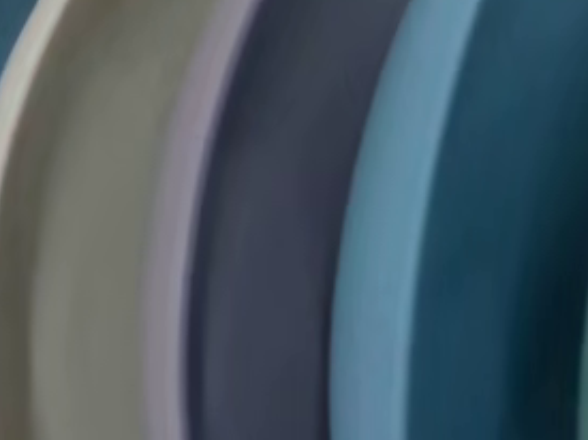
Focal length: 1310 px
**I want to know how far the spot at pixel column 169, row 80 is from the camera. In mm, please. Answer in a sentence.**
The distance from the camera to the spot at pixel column 169, row 80 is 228 mm.

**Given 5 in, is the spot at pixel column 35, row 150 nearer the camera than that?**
no

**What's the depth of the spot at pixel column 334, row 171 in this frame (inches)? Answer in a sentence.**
From the viewpoint of this photo, the spot at pixel column 334, row 171 is 8.1 in away.

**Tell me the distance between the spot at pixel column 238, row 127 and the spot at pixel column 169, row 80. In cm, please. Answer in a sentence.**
In the real scene, the spot at pixel column 238, row 127 and the spot at pixel column 169, row 80 are separated by 4.3 cm, point to point.

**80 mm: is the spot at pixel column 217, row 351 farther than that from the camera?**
yes

